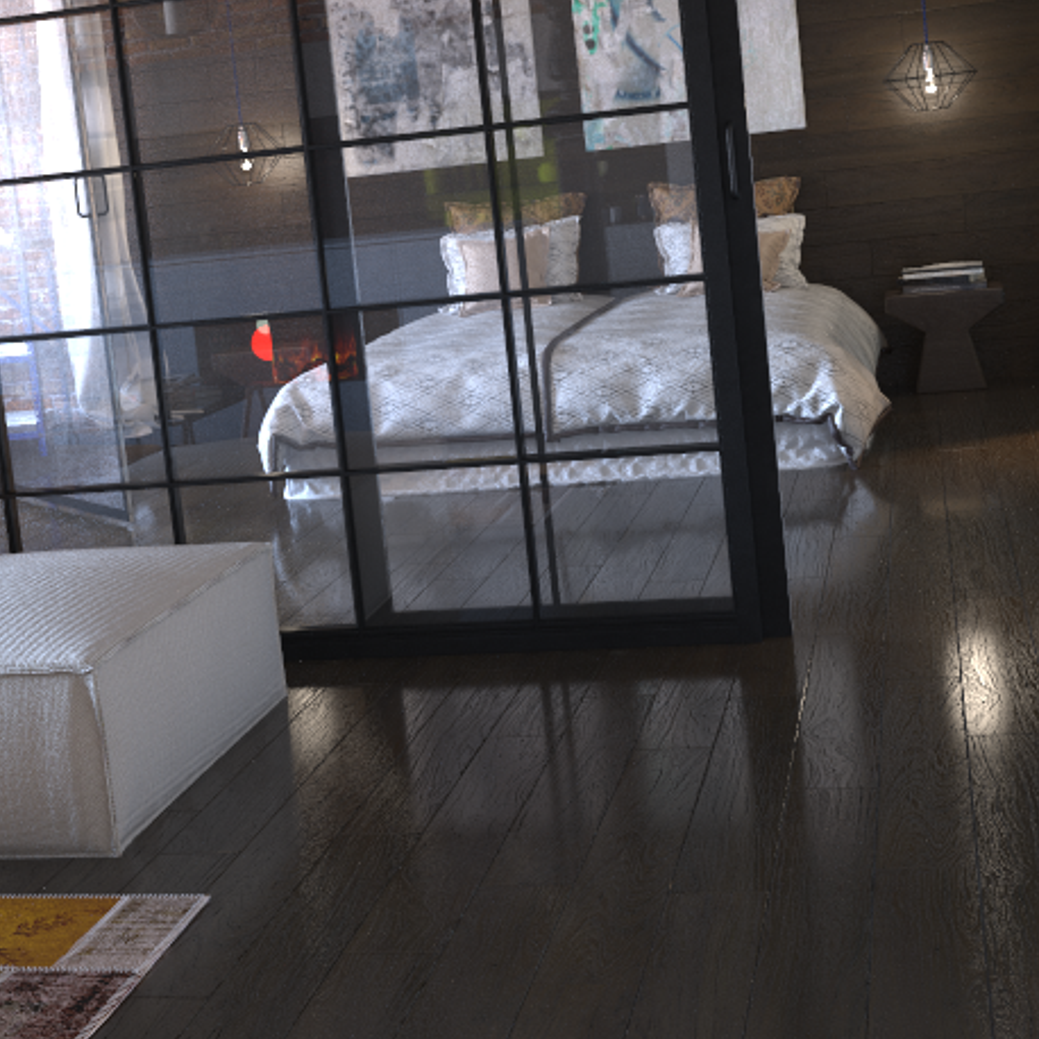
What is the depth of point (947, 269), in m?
8.069
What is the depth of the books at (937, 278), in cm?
807.7
